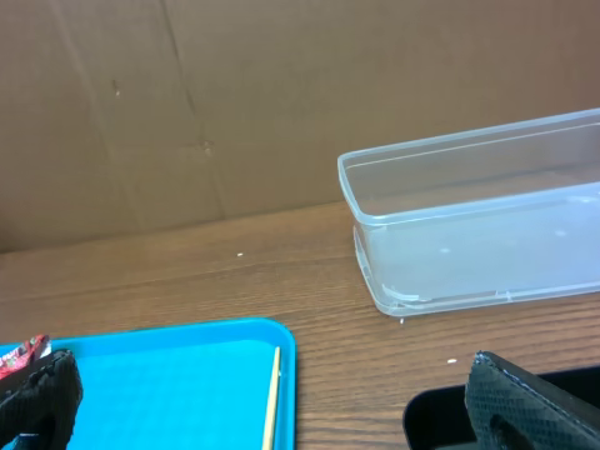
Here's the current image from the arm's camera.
Does the wooden chopstick seen at column 276, row 360 lie closer than 60 cm to the tips of the claw? Answer yes or no. -> yes
